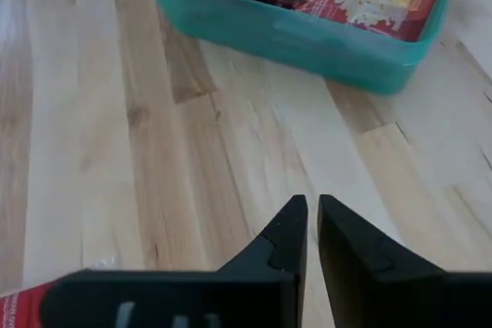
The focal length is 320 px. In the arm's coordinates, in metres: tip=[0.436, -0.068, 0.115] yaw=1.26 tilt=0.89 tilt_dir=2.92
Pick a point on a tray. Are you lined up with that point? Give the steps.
Tray: pixel (289, 38)
Going straight down, the gripper lands at: (318, 271)
Error right in the image ≈ -0.015 m
Error up in the image ≈ 0.172 m
Image right, in the arm's axes = (cos(yaw), sin(yaw)) = (cos(1.26), sin(1.26)) = (0.306, 0.952)
Image up, in the arm's axes = (-sin(yaw), cos(yaw)) = (-0.952, 0.306)
Move = error right × image right + error up × image up = -0.015 × (0.306, 0.952) + 0.172 × (-0.952, 0.306) = (-0.168, 0.038) m
Target = tip + move = (0.436, -0.068) + (-0.168, 0.038) = (0.268, -0.030) m
Length of the move = √((-0.168)² + 0.038²) = 0.172 m
Lined up (within 0.02 m)? 0.172 ≥ 0.02, so no
